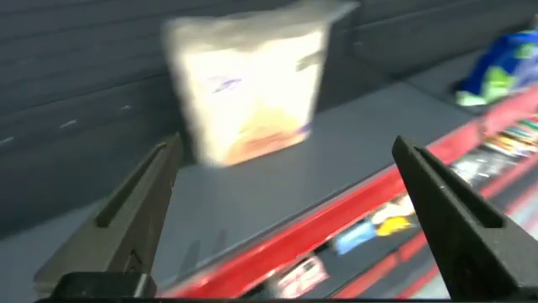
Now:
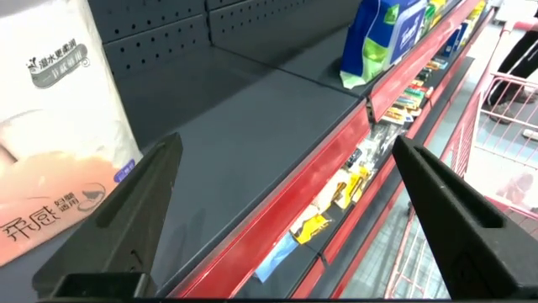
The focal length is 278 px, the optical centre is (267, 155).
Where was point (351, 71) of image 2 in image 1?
[474, 92]
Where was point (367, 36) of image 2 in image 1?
[492, 65]
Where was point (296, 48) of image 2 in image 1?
[421, 65]
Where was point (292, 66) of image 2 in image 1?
[417, 79]
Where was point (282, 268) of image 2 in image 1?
[360, 249]
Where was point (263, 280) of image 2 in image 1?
[341, 253]
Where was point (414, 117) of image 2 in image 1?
[531, 152]
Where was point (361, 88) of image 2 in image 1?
[477, 108]
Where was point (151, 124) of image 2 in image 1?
hidden
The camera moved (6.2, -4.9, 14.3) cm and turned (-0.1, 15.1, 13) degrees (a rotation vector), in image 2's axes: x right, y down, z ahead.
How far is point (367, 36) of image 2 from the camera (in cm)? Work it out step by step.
In image 1: (492, 65)
Lens distortion: small
With the camera's turn undone = (492, 65) rotated by (0.1, -15.1, -13) degrees = (370, 43)
Parallax in y = 43 - 36 = 7 px, too small to triangulate
Estimated depth: about 34.8 cm
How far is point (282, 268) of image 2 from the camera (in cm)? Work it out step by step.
In image 1: (360, 249)
Lens distortion: small
With the camera's turn undone = (360, 249) rotated by (0.1, -15.1, -13) degrees = (301, 229)
Parallax in y = 229 - 268 = -39 px
Pixels from centre = 229 - 155 = 74 px
Depth = (focal length * move down - pixels from centre * move ahead) / parallax = (278 * (-4.9) - 74 * 14.3) / (-39) = (-1362.2 - 1058.2) / (-39) = -2420.4 / (-39) = 62.1 cm
